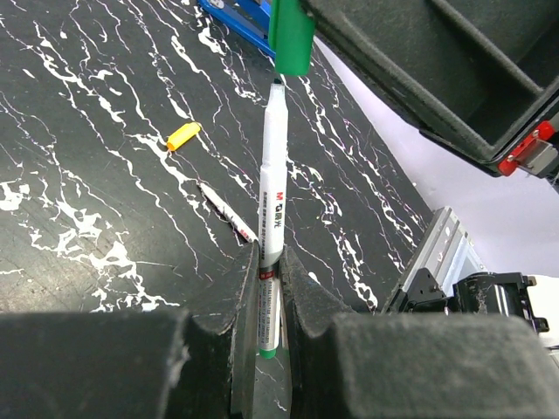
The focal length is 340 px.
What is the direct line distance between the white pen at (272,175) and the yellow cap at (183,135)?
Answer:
approx. 24.9 cm
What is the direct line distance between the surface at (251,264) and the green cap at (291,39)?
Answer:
approx. 7.4 cm
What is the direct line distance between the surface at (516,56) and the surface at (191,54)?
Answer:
approx. 37.3 cm
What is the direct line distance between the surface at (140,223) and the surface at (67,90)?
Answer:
approx. 13.6 cm
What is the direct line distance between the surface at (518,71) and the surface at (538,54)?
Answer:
approx. 1.5 cm
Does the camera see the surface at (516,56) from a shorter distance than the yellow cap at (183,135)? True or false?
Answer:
true
